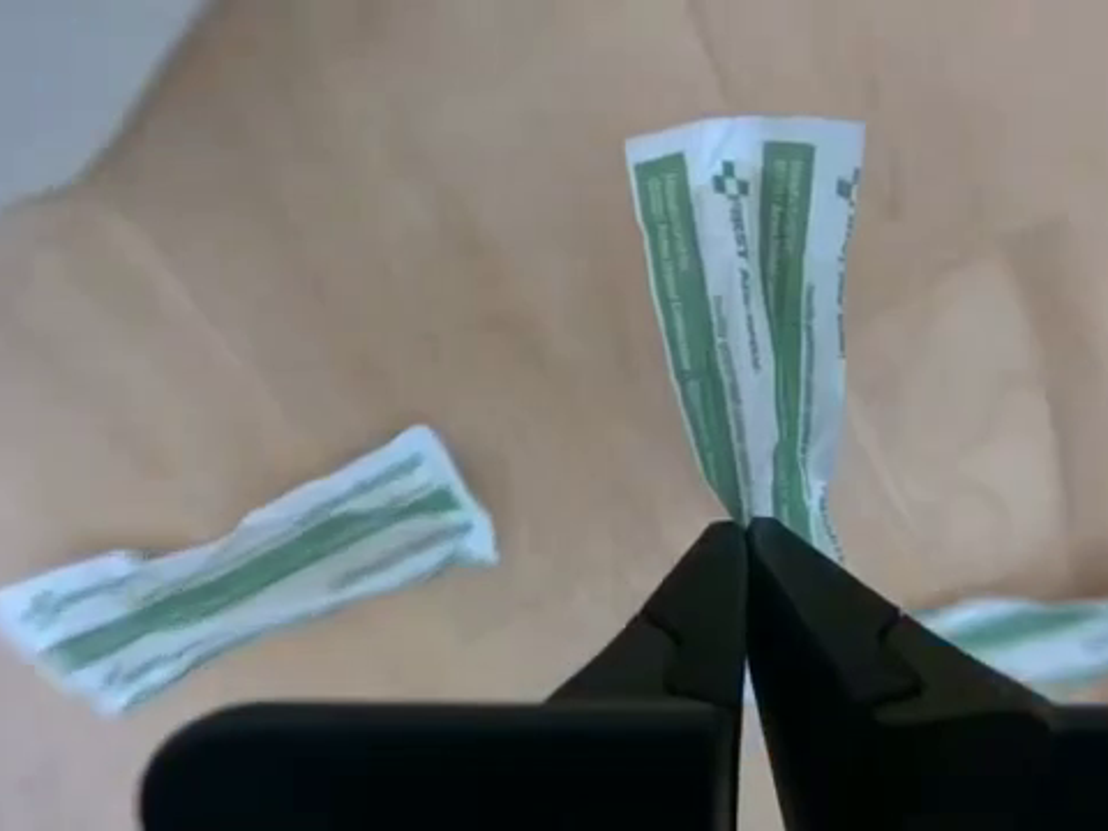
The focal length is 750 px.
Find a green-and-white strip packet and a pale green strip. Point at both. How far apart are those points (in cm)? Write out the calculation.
Green-and-white strip packet: pixel (121, 619), depth ≈ 13.8 cm
Pale green strip: pixel (665, 206), depth ≈ 11.8 cm
Difference in the image plane ≈ 12.4 cm
Depth difference = 13.8 - 11.8 = 2.0 cm
Total distance = √(difference in the image plane² + depth difference²) = √(12.4² + 2.0²) = 12.6 cm
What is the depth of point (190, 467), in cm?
13.0
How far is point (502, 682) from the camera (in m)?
0.15
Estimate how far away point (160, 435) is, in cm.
12.8
